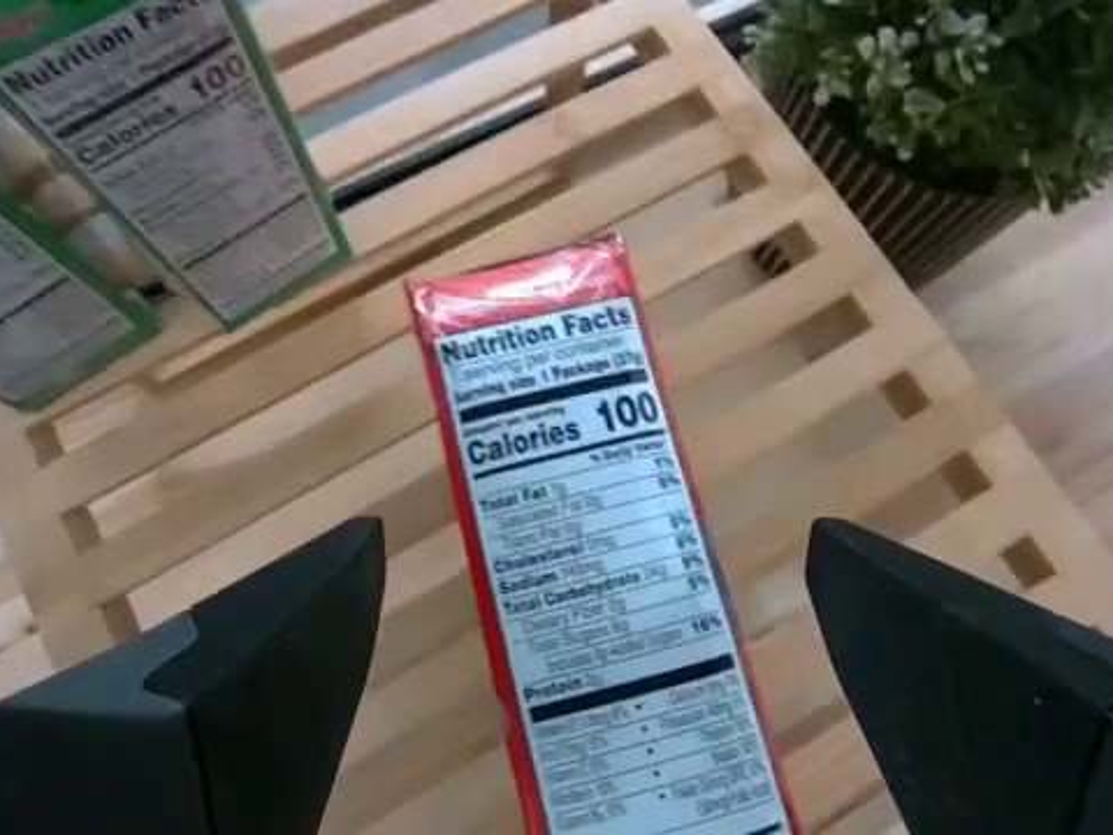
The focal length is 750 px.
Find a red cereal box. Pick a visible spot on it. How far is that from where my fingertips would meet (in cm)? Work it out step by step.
Where the fingertips would meet: at (607, 555), depth ≈ 11.0 cm
Red cereal box: at (599, 546), depth ≈ 12.7 cm
Forward = object depth - fingertip depth = 12.7 - 11.0 = 1.7 cm
Right of the fingertips ≈ 0.0 cm
Down from the fingertips ≈ 0.1 cm
Distance = √(forward² + right² + down²) = √(1.7² + 0.0² + 0.1²) = 1.7 cm
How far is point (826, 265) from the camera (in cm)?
22.4
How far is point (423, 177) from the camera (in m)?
0.230
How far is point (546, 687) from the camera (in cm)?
12.2
